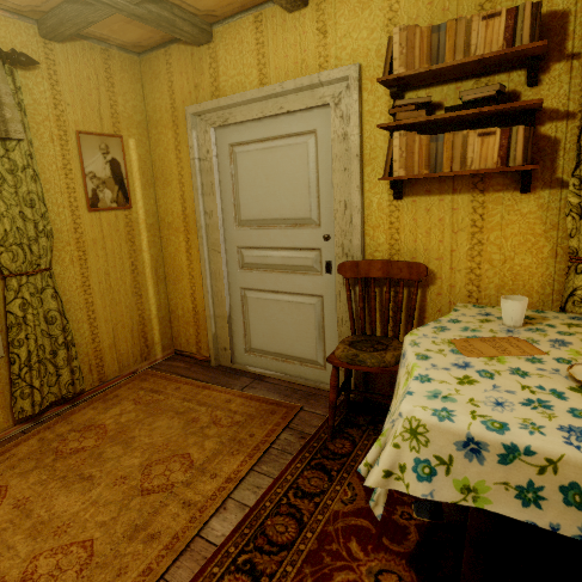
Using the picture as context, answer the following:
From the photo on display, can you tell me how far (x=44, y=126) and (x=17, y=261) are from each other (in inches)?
40.8

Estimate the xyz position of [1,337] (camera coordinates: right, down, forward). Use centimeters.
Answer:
(-203, 32, 257)

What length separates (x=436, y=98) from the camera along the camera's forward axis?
226 cm

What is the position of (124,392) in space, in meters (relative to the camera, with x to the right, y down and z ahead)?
(-1.42, 0.86, 3.22)

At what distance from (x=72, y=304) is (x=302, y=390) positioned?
200 centimetres

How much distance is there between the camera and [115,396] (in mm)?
3164

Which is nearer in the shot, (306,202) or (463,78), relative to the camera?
(463,78)

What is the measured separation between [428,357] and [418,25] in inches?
68.5

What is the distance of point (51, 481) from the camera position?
7.29 feet

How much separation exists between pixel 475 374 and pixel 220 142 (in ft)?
8.61

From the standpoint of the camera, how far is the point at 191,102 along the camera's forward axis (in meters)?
3.13

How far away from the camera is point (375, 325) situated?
2608 mm

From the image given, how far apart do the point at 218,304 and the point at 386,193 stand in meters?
1.82

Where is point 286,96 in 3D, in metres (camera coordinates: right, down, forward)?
(-0.04, -1.42, 2.71)

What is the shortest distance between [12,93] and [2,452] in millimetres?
2380

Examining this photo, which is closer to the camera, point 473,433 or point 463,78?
point 473,433

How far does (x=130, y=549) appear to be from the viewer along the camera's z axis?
1.79 meters

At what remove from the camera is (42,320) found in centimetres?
271

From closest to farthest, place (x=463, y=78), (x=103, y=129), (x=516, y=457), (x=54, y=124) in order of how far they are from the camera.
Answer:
(x=516, y=457) → (x=463, y=78) → (x=54, y=124) → (x=103, y=129)

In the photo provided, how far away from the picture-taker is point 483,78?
2.13m

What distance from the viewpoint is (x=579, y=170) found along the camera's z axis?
6.31 ft

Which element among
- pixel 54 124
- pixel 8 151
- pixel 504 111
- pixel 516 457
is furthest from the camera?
pixel 54 124

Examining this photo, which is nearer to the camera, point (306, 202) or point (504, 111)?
point (504, 111)
